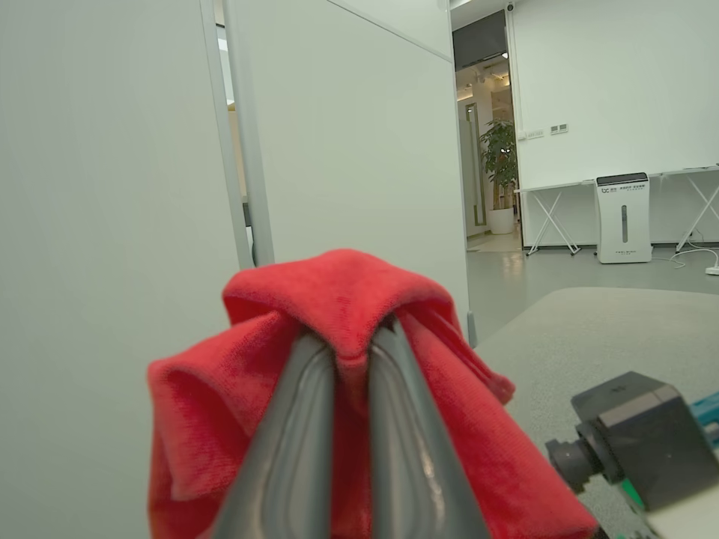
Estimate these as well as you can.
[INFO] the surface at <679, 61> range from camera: 2.860 meters
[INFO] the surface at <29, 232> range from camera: 0.454 meters
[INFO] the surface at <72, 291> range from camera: 0.496 meters
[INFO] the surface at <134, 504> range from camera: 0.562 meters
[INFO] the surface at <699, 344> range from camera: 0.713 meters
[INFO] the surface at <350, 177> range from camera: 0.949 meters
